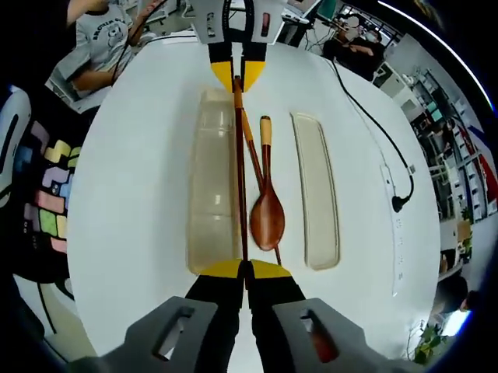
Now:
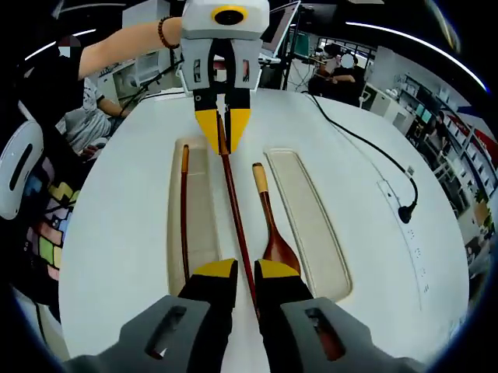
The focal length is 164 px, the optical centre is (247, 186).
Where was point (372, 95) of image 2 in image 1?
[387, 73]
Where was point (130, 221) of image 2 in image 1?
[141, 178]
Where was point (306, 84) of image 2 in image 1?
[321, 44]
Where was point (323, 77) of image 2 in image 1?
[341, 42]
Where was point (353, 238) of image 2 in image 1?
[351, 214]
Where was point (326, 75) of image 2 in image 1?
[344, 41]
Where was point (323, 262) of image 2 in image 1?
[324, 231]
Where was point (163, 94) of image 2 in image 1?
[172, 36]
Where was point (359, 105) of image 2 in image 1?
[371, 79]
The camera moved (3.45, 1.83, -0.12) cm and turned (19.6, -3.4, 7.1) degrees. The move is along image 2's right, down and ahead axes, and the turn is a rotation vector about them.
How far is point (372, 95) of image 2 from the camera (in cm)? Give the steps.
In image 1: (387, 73)
Lens distortion: too large to triangulate
Estimated depth: about 198.1 cm
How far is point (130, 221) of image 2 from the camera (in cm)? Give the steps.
In image 1: (141, 178)
Lens distortion: too large to triangulate
Estimated depth: about 16.5 cm
